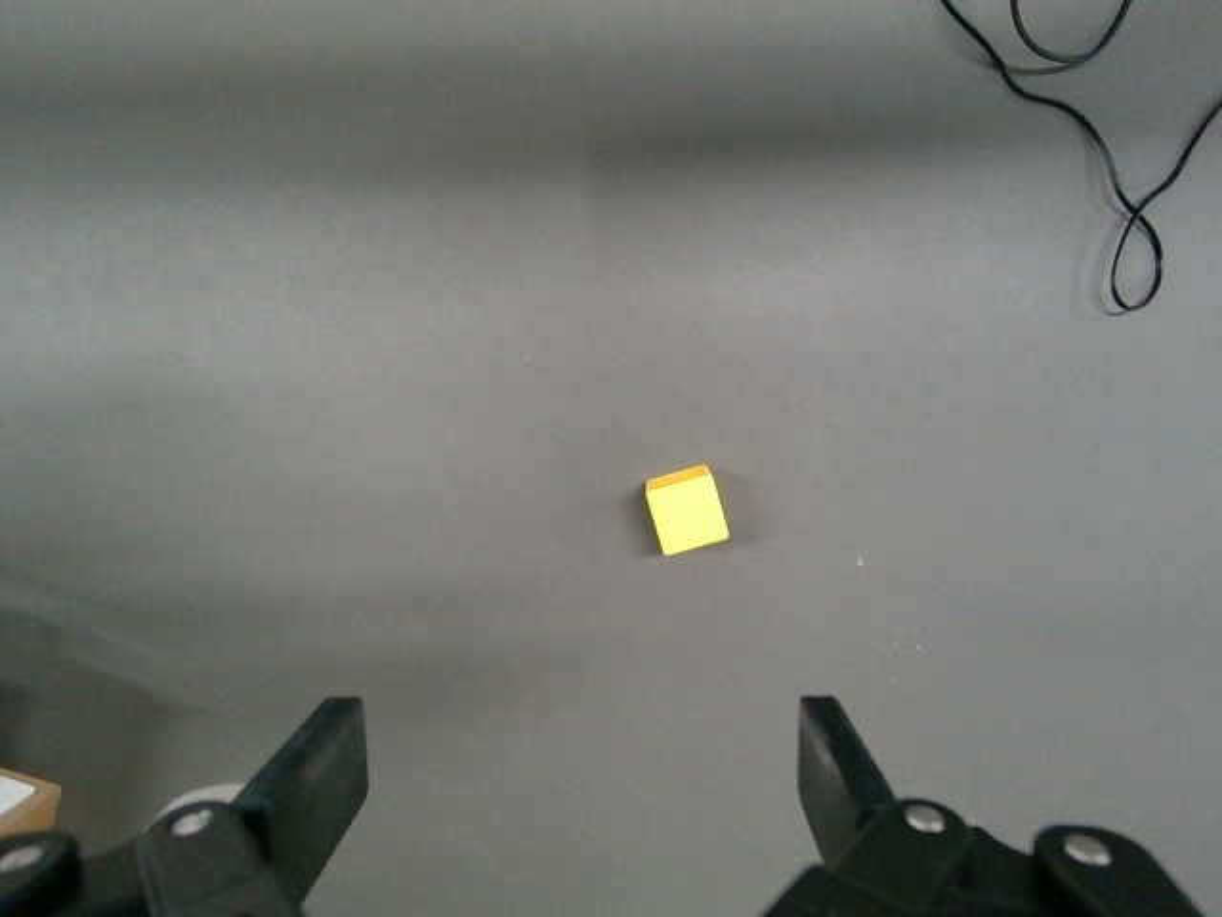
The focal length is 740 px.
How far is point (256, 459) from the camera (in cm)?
59.5
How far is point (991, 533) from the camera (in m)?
0.589
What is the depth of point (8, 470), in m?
0.601
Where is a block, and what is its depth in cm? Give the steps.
Location: (686, 512)
Edge pixels: (675, 473), (696, 548)
Apparent span = sqrt((696 - 675)^2 + (548 - 473)^2) = 78 px
Real span ≈ 5.8 cm
Distance = focal length * real span / apparent span = 740 * 5.8 / 78 = 55.0 cm
